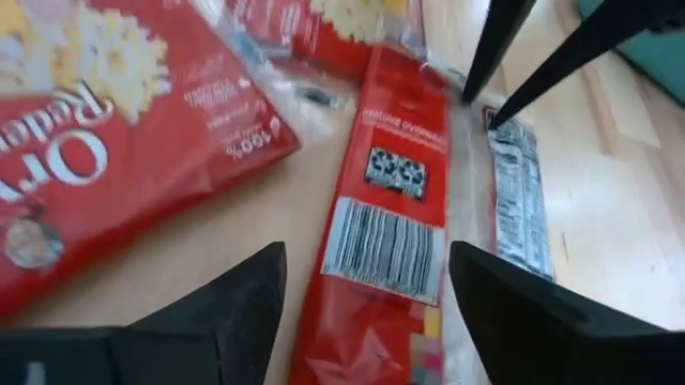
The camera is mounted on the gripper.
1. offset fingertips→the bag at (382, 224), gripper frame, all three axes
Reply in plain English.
The bag at (382, 224) is 0.4cm right, 0.4cm up and 1.4cm forward.
